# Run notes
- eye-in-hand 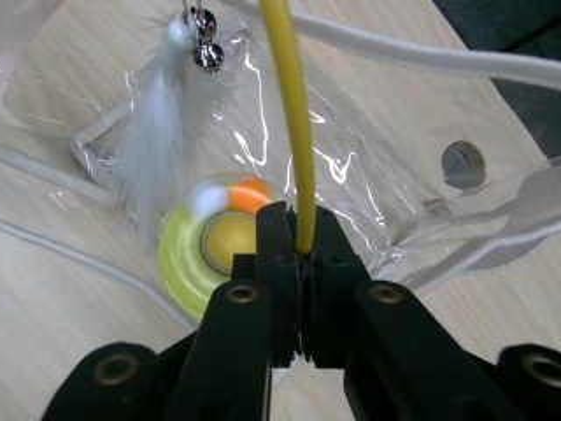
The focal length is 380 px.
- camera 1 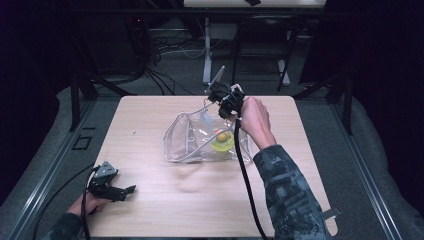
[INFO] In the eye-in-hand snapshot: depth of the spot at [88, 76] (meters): 0.29
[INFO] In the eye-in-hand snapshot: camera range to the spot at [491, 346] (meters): 0.36
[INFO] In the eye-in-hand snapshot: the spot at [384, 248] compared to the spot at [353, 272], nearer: spot at [353, 272]
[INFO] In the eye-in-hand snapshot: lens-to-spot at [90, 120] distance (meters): 0.29
